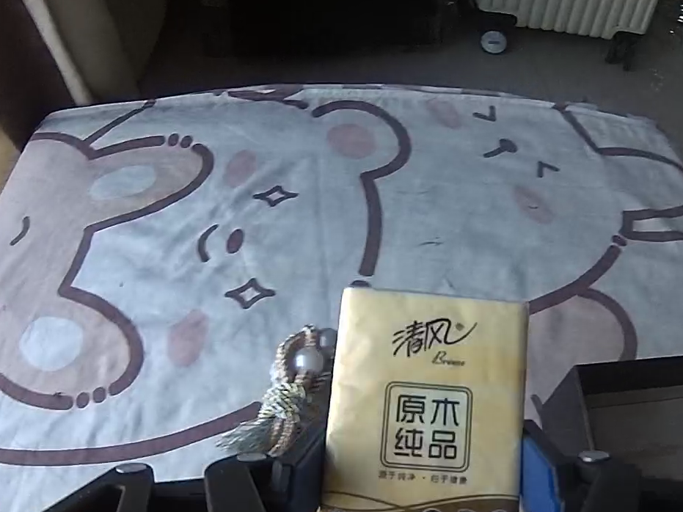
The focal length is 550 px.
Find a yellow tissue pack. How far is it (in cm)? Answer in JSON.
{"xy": [426, 384], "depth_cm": 13.6}
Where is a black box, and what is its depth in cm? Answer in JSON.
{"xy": [667, 414], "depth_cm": 36.5}
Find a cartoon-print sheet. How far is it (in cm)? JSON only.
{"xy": [153, 245], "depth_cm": 40.2}
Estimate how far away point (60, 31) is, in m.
0.397
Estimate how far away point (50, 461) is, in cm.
29.9
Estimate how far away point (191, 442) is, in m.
0.321
